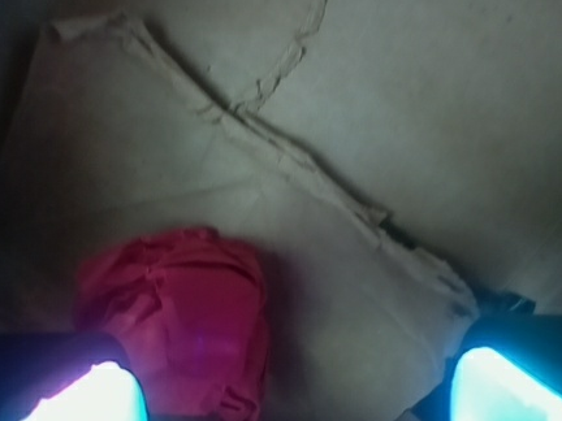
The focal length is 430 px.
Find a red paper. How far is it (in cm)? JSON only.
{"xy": [180, 294], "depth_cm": 11.0}
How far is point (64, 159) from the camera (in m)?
0.15
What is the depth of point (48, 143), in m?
0.15
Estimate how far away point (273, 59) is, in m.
0.13
